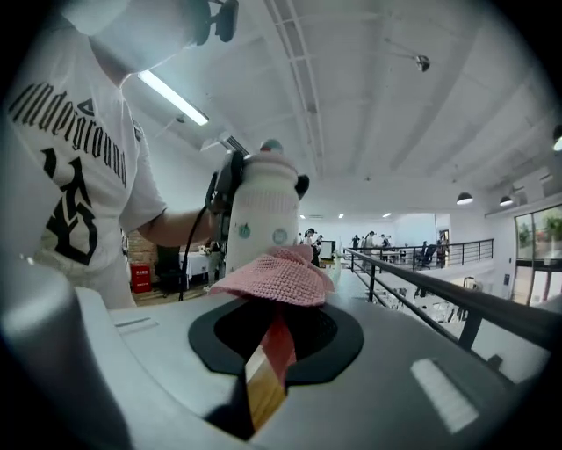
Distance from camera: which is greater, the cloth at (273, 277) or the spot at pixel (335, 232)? the spot at pixel (335, 232)
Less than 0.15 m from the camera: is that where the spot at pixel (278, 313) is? yes
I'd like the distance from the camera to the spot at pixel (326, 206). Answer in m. 4.30 m
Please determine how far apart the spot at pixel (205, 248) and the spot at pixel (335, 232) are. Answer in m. 4.15 m
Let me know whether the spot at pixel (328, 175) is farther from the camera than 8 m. no
